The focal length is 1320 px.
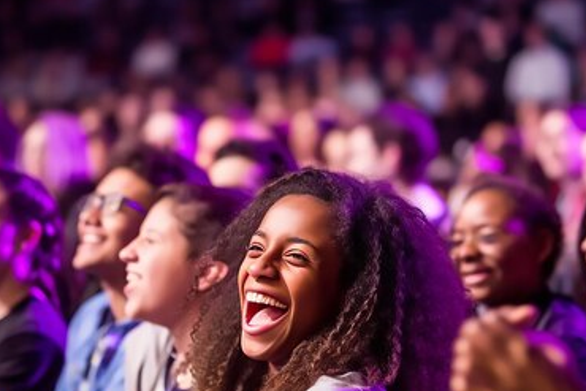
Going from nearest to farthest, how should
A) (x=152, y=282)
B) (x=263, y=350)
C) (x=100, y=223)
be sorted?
(x=263, y=350)
(x=152, y=282)
(x=100, y=223)

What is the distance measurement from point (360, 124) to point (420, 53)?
6.10 m

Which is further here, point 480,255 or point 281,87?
point 281,87

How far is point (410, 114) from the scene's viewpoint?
6.69 meters

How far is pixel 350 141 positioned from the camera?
6.26 m

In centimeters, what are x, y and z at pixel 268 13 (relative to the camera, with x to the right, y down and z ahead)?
(-25, -188, 1373)

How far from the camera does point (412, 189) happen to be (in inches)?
229

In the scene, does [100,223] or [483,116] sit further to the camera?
[483,116]

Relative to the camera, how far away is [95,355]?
3.54 meters

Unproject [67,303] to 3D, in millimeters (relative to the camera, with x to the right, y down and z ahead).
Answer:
(-697, 333, 4106)

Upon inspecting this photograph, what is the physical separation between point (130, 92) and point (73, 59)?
81.0 inches

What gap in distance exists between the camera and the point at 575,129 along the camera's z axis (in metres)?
7.13

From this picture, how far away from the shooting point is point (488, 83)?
36.5 ft

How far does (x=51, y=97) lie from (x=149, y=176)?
940 cm

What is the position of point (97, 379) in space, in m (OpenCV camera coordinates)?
(-0.51, 0.48, 3.49)

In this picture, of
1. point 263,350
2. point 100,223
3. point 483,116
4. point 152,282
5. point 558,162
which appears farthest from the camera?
point 483,116

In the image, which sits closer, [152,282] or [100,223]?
[152,282]

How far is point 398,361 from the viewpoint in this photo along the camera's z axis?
241 centimetres

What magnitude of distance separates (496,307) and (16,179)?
1.46m

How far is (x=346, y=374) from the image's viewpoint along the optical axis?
234 centimetres

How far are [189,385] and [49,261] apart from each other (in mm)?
1203

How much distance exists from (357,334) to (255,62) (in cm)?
1112

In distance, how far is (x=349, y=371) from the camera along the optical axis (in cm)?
236
